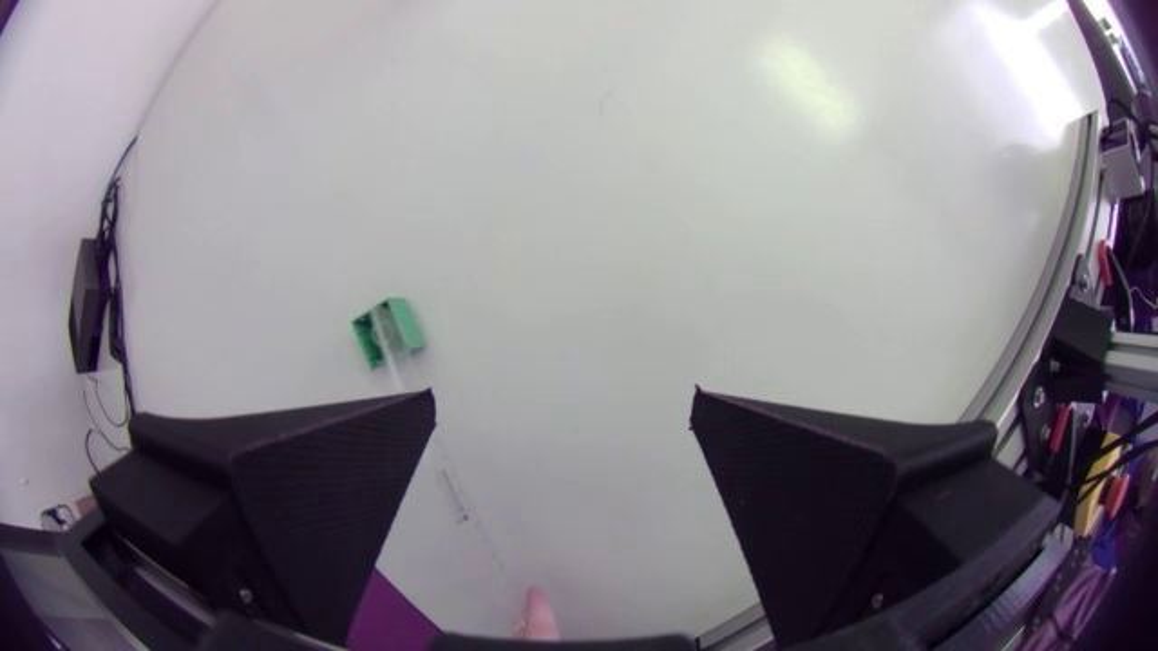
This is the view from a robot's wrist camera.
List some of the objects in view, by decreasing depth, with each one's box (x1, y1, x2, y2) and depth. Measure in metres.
- green plastic block: [353, 313, 385, 369]; 0.234 m
- green plastic block: [380, 298, 425, 351]; 0.224 m

